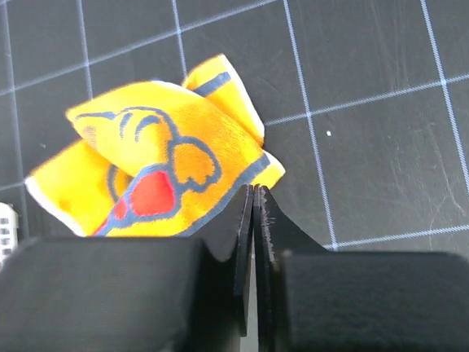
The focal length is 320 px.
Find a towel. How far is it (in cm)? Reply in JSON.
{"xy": [165, 151], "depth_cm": 21.6}
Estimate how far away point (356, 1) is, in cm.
26.1
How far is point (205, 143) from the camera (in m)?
0.231
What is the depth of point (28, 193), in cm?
34.2
